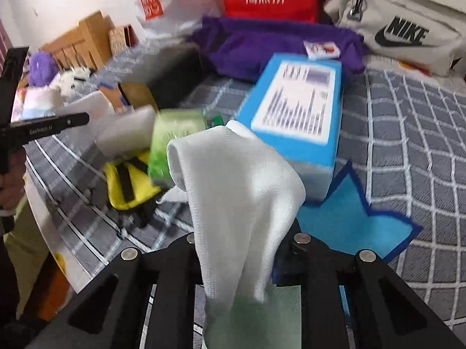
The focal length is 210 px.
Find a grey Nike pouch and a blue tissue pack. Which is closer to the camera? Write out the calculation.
Grey Nike pouch: at (409, 27), depth ≈ 28.3 cm
Blue tissue pack: at (293, 108), depth ≈ 18.3 cm
Depths: 18.3 < 28.3
Closer: blue tissue pack
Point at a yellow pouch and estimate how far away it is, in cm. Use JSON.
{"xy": [129, 186], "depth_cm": 19.8}
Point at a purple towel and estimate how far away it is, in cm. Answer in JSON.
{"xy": [239, 48], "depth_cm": 39.5}
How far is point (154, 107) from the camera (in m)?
0.269
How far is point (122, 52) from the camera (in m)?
0.493
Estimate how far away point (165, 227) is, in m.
0.180
